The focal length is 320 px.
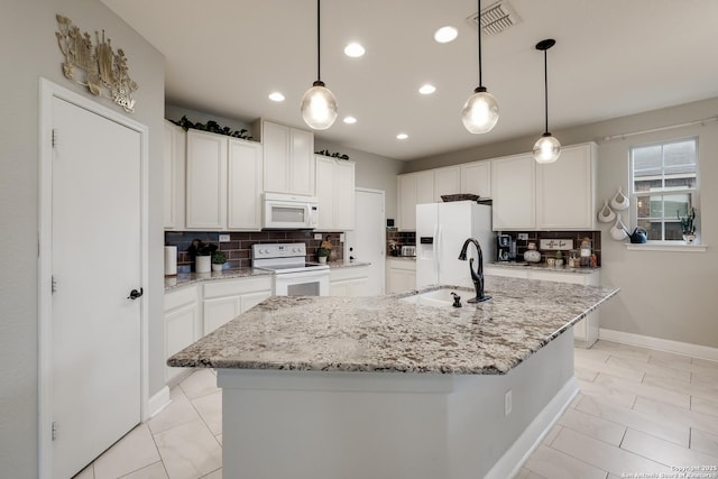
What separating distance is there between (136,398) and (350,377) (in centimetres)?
187

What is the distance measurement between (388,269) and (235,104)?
11.4ft

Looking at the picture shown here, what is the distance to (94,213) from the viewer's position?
73.2 inches

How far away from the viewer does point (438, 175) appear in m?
5.23

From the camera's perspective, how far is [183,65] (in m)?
2.61

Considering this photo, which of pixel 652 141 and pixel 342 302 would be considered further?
pixel 652 141

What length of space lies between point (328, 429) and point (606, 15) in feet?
9.14

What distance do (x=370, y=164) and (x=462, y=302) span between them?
3866 millimetres

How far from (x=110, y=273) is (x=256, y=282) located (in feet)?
5.01

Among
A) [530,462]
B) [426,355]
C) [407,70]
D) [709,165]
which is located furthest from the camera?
[709,165]

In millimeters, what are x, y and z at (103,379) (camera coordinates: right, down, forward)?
(-1518, 834, 1926)

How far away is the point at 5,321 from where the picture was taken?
4.59 ft

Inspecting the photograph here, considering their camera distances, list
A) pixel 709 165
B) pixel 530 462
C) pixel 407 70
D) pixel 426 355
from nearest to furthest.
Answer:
pixel 426 355 < pixel 530 462 < pixel 407 70 < pixel 709 165

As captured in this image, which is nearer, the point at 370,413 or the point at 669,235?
the point at 370,413

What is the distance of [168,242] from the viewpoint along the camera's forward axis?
130 inches

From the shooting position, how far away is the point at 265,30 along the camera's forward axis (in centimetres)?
219

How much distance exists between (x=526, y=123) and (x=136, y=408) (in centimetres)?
477

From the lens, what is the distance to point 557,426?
85.0 inches

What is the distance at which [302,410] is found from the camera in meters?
1.18

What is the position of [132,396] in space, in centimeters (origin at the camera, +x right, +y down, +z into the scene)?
(-150, 104, 215)

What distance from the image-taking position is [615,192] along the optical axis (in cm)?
379

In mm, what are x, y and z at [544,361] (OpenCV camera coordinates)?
(1199, 790, 2092)

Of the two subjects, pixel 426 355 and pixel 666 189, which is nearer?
pixel 426 355
